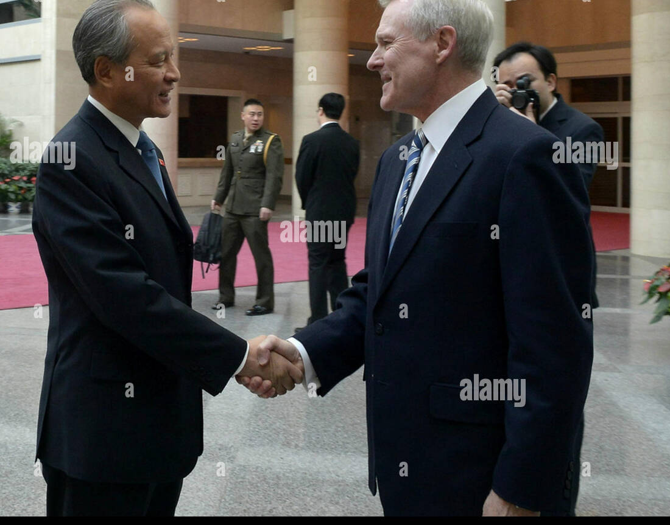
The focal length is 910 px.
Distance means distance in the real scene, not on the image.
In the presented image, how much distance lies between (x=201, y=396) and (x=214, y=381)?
139 millimetres

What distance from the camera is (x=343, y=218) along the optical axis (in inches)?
335

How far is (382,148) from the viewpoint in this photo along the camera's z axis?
3067cm

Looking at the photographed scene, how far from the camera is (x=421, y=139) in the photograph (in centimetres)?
250

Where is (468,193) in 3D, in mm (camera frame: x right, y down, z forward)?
(329, -170, 2243)

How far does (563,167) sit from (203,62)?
24.7 metres

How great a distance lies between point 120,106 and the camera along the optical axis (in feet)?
8.48

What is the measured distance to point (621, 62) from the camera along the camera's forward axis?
2181 cm

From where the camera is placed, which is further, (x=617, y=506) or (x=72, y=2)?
(x=72, y=2)

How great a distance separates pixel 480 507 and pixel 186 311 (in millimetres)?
934

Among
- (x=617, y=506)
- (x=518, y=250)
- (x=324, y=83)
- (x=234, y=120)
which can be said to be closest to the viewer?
(x=518, y=250)

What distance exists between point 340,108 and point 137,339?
653 centimetres

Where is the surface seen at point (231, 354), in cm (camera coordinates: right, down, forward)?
(-30, 26, 257)

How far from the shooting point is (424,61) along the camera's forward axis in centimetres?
238

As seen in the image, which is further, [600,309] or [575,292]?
[600,309]

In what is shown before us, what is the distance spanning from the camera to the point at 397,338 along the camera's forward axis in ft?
7.74

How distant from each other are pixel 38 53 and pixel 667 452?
20.8 meters

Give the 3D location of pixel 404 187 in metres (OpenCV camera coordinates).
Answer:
(0.19, -0.20, 2.47)

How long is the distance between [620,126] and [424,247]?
22433 millimetres

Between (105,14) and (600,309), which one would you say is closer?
(105,14)

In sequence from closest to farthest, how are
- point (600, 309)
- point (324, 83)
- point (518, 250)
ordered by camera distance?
1. point (518, 250)
2. point (600, 309)
3. point (324, 83)

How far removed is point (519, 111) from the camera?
4014 millimetres

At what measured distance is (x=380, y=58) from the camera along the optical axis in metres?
2.47
